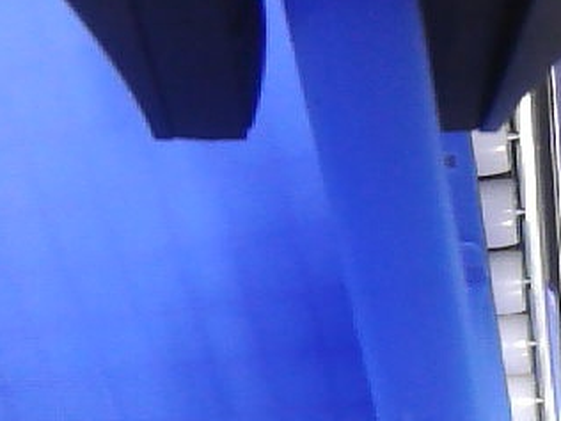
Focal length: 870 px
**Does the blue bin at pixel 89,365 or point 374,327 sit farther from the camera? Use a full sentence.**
Of the blue bin at pixel 89,365 and point 374,327, the camera is farther from the blue bin at pixel 89,365.

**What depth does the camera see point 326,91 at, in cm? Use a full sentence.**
From the viewpoint of this photo, point 326,91 is 9.5 cm away.

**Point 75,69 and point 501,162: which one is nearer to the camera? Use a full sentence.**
Checking point 75,69 against point 501,162, the one with less depth is point 75,69.

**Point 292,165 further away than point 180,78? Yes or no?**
yes

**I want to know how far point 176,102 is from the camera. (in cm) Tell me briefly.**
The camera is separated from point 176,102 by 10.1 cm.

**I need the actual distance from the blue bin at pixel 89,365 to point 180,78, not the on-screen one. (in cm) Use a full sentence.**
Measured in 3D, the distance from the blue bin at pixel 89,365 to point 180,78 is 23.9 cm.

